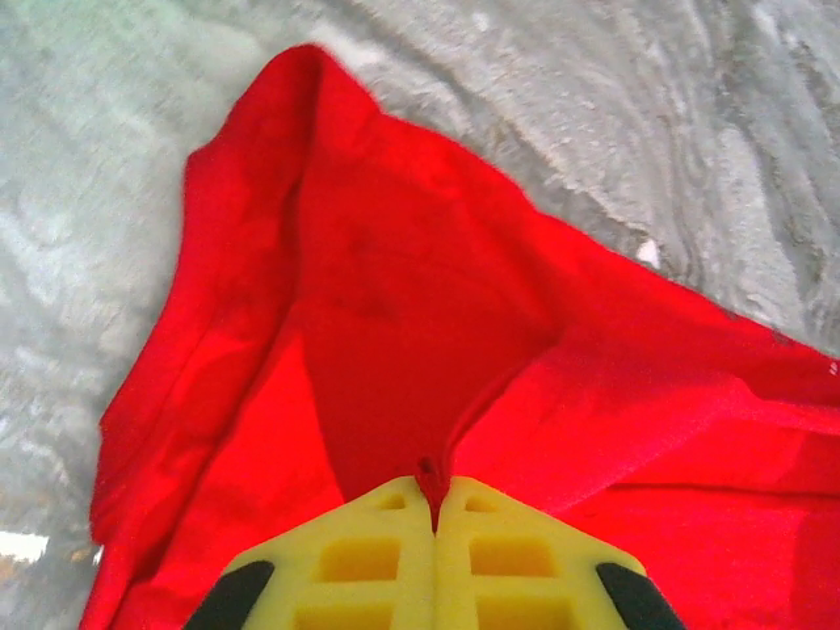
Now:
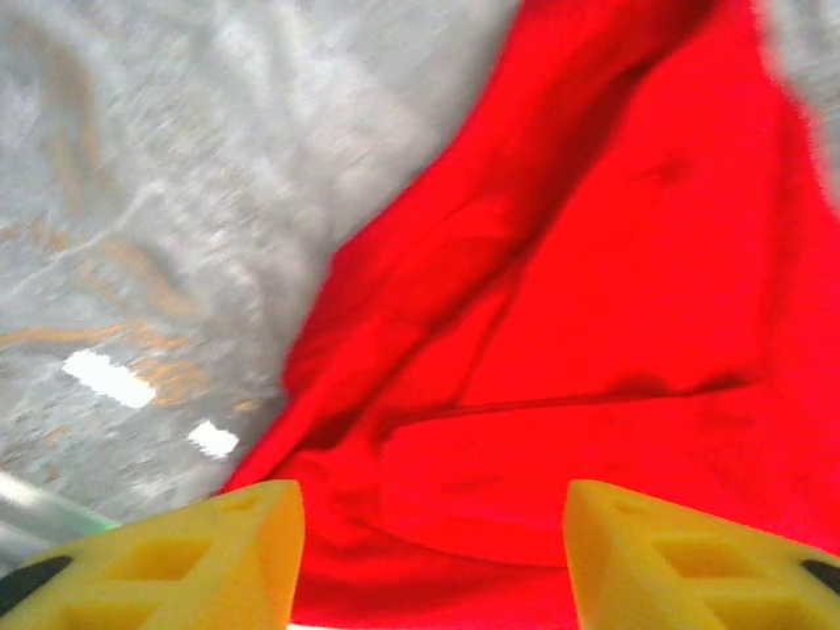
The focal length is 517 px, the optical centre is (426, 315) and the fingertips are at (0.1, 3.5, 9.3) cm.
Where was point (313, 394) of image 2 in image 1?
[122, 539]
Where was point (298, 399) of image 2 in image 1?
[110, 548]
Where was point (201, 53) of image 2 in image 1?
out of view
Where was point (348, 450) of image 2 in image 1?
[174, 568]
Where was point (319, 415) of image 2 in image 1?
[139, 549]
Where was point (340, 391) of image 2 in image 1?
[150, 523]
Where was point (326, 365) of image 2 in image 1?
[127, 510]
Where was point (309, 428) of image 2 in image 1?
[134, 564]
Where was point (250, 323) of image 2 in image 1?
[58, 486]
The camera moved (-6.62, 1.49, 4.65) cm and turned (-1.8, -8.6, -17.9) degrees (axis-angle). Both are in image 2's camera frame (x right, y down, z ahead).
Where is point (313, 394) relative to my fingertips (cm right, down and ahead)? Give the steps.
In image 1: (122, 539)
Lens distortion: small
With the camera's turn undone = (122, 539) rotated by (1.8, 8.6, 17.9) degrees = (175, 420)
Parallax in x = 175 - 313 = -138 px
Pixels from centre = 175 - 426 = -251 px
Depth = (focal length * move right - pixels from centre * move ahead) / parallax = (517 * (-6.62) - (-251) * 4.65) / (-138) = (-3422.54 - (-1167.15)) / (-138) = -2255.39 / (-138) = 16.3 cm
Right of the camera = (x - centre x) * depth / focal length = (313 - 426) * 16.3 / 517 = -3.6 cm
Down from the camera = (y - centre y) * depth / focal length = (394 - 315) * 16.3 / 517 = 2.5 cm
From the fingertips = (right, down, depth) - fingertips = (-3.6, 2.5, 16.3) - (0.1, 3.5, 9.3) = (-3.7, -1.0, 7.0) cm
Between the fingers? no
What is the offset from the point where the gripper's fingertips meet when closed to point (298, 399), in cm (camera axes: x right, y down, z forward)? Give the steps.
In image 1: (110, 548)
Lens distortion: small
With the camera's turn undone = (110, 548) rotated by (1.8, 8.6, 17.9) degrees = (163, 424)
Parallax in x = 163 - 298 = -135 px
Pixels from centre = 163 - 426 = -263 px
Depth = (focal length * move right - pixels from centre * move ahead) / parallax = (517 * (-6.62) - (-263) * 4.65) / (-135) = (-3422.54 - (-1222.95)) / (-135) = -2199.59 / (-135) = 16.3 cm
Right of the camera = (x - centre x) * depth / focal length = (298 - 426) * 16.3 / 517 = -4.0 cm
Down from the camera = (y - centre y) * depth / focal length = (399 - 315) * 16.3 / 517 = 2.6 cm
From the fingertips = (right, down, depth) - fingertips = (-4.0, 2.6, 16.3) - (0.1, 3.5, 9.3) = (-4.1, -0.9, 7.0) cm
Between the fingers? no
